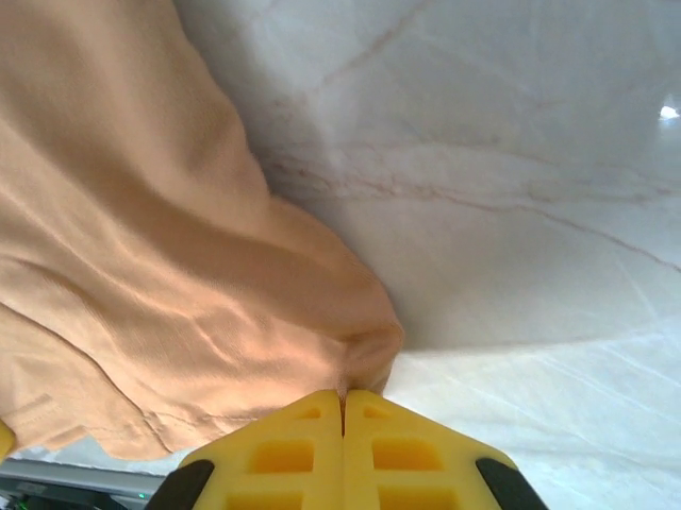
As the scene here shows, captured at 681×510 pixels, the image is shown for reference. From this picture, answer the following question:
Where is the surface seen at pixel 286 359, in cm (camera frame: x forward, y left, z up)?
(9.5, 1.1, -2.4)

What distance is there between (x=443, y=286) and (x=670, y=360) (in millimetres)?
45

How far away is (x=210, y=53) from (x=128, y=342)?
0.077 meters

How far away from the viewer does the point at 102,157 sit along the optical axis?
7.7 centimetres

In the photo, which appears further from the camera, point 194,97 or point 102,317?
point 102,317

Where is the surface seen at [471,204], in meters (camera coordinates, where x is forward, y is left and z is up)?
(0.069, -0.022, 0.009)

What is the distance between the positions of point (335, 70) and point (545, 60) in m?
0.028

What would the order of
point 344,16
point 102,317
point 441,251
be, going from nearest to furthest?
point 344,16 → point 441,251 → point 102,317

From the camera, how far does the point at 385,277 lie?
8.5cm

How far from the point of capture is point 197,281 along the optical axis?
84 mm

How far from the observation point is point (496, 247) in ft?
0.239

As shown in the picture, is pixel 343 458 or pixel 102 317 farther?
pixel 102 317

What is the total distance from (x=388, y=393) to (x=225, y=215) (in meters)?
0.067

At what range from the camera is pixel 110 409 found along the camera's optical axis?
14.5 cm

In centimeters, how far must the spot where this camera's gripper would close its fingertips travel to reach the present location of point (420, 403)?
2.9

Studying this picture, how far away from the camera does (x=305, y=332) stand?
0.086m

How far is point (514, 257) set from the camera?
73mm

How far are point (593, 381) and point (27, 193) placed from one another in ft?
0.420

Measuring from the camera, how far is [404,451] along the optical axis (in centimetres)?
7.1

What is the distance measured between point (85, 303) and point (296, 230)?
66 millimetres

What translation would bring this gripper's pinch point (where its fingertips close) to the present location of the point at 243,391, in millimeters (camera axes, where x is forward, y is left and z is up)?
(16, 26, 0)

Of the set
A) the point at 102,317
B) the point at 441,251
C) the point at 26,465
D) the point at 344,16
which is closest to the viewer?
the point at 344,16

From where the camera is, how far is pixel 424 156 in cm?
6.6

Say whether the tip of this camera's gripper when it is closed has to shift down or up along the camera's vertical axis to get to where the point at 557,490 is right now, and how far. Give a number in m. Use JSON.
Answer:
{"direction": "down", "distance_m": 0.035}

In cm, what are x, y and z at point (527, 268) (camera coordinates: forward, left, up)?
(7.4, -3.4, -0.2)

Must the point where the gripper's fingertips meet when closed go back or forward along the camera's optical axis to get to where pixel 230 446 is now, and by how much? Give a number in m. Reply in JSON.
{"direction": "back", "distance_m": 0.026}
